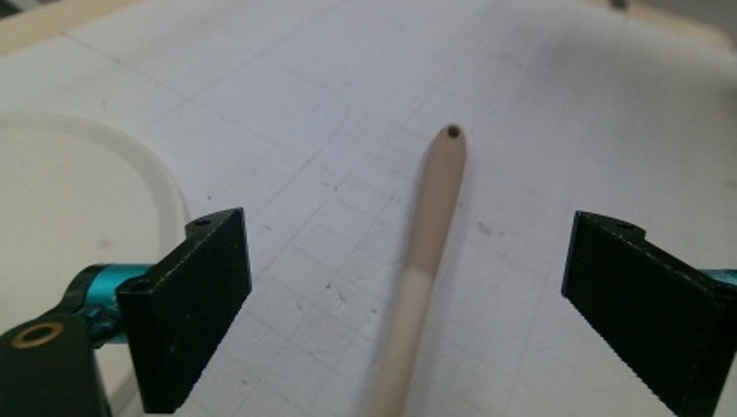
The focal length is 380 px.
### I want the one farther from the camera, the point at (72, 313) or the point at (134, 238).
The point at (134, 238) sits farther back.

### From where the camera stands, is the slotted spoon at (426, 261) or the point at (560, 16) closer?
The slotted spoon at (426, 261), it seems.

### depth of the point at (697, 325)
The point at (697, 325) sits about 6.3 cm away.

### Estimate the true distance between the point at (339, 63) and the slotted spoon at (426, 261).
The distance is about 18.5 cm.

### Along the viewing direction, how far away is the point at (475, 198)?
About 23.2 cm from the camera.

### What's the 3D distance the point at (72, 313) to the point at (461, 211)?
I'd say 19.4 cm.

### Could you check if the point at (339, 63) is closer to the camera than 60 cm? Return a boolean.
True

